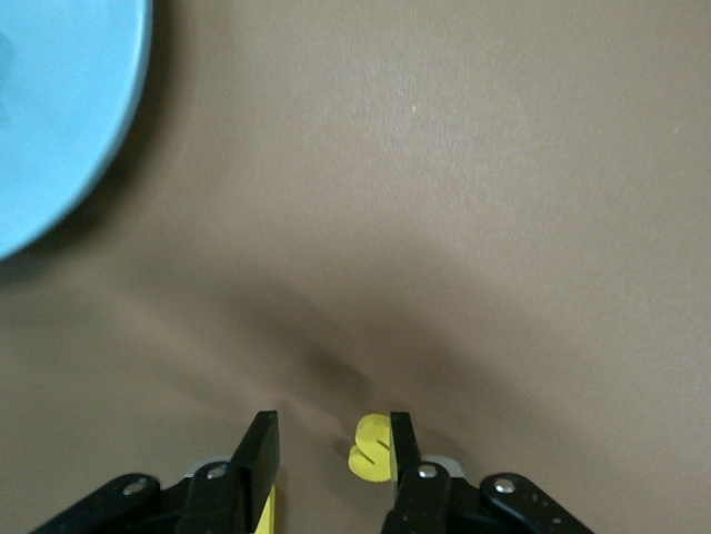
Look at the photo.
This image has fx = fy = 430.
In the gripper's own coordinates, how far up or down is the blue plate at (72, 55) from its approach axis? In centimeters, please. 14.4 centimeters up
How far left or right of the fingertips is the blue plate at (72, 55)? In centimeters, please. 9.8 centimeters to the left
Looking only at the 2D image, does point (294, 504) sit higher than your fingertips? no
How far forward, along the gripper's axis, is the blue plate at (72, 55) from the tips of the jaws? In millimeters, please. 9 millimeters
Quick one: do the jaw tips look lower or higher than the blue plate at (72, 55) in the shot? lower
